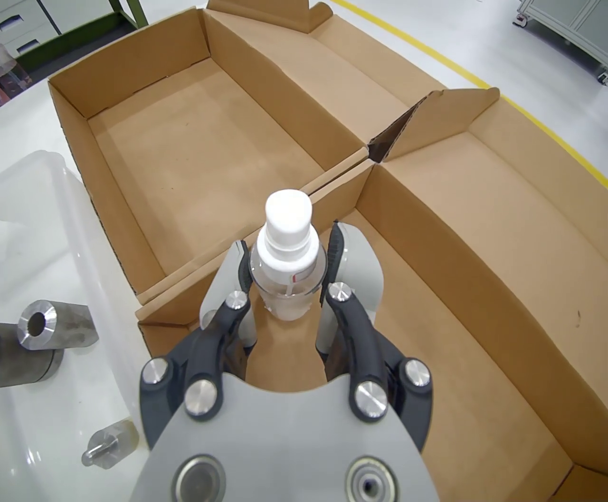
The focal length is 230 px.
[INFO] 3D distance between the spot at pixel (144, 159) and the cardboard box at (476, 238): 34.8 cm
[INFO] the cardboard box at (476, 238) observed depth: 16.3 cm
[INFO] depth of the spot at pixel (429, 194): 17.7 cm
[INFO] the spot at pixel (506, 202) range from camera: 20.8 cm
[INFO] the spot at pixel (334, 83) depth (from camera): 25.1 cm
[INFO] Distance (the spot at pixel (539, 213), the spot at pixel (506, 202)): 5.7 cm
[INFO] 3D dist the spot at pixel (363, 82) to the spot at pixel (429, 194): 24.1 cm
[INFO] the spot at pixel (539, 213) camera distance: 22.2 cm
